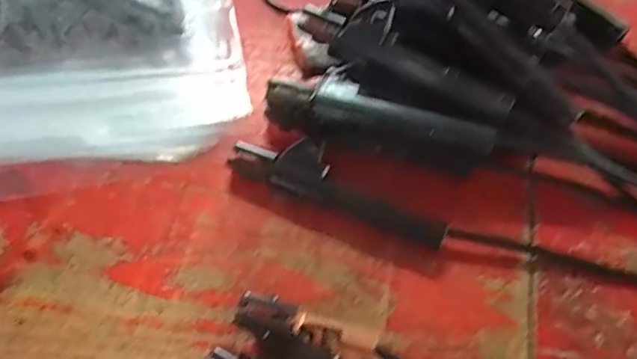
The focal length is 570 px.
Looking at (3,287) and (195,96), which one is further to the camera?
(195,96)

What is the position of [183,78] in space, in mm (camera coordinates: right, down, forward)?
(-137, -102, 577)

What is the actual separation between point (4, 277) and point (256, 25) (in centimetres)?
34.6

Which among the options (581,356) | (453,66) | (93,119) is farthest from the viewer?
(93,119)

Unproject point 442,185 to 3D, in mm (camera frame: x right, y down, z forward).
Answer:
(110, 6, 508)

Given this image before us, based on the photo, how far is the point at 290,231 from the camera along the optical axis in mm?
492

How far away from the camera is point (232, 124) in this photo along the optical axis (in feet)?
1.80

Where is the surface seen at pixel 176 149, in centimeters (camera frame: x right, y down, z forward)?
(-13.3, -2.8, 53.7)

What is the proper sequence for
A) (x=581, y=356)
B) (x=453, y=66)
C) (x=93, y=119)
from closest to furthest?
(x=581, y=356) → (x=453, y=66) → (x=93, y=119)

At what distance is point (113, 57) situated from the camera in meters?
0.58

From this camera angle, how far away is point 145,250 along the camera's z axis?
0.49 metres

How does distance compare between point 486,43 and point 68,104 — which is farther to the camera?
point 68,104

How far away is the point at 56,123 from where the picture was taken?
0.54 meters

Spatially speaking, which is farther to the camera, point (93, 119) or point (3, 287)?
point (93, 119)

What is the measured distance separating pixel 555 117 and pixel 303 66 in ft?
0.81

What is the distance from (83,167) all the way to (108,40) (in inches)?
5.57

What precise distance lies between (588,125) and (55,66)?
0.52 meters

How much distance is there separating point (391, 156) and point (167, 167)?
8.14 inches

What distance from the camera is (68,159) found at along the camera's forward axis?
52.4 centimetres

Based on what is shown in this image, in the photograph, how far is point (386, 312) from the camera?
1.517ft

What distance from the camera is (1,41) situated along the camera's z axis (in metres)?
0.56

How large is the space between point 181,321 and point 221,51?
28.5 cm

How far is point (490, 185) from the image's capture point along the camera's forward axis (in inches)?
20.39
